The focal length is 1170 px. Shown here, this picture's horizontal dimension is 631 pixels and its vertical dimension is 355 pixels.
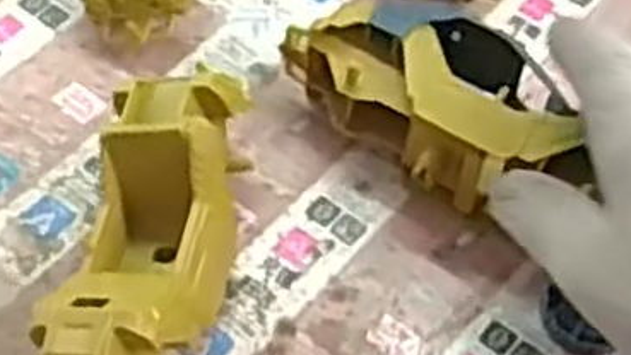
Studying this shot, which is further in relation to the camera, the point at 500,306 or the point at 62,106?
the point at 62,106

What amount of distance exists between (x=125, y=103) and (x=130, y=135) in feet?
0.08

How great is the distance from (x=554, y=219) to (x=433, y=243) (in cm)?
9.4

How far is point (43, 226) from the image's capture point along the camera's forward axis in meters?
0.51

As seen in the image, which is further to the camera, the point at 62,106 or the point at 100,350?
the point at 62,106

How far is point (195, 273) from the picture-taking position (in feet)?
1.50

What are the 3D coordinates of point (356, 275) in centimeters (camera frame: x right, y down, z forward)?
(1.8, 4.3, 50.5)

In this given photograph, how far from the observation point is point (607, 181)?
418 mm

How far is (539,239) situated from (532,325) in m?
0.07

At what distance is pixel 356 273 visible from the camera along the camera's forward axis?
19.93 inches

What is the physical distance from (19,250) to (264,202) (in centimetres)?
11.1

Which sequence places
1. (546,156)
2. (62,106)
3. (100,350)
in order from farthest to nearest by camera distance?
(62,106), (546,156), (100,350)

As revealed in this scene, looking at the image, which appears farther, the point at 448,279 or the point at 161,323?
the point at 448,279

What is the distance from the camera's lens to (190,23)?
0.58m

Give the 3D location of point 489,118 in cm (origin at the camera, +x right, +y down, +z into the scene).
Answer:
(7.3, -2.5, 49.6)

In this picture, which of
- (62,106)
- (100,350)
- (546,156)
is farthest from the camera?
(62,106)

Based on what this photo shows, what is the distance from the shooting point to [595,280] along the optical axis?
0.41 metres

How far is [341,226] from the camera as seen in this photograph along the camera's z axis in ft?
1.70

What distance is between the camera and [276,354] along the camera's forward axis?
1.585 feet

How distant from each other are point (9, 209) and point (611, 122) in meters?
0.26

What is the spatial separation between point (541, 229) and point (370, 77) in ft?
0.37

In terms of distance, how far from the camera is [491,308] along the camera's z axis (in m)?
0.50

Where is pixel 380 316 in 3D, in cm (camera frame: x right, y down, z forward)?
(2.8, 5.9, 49.5)
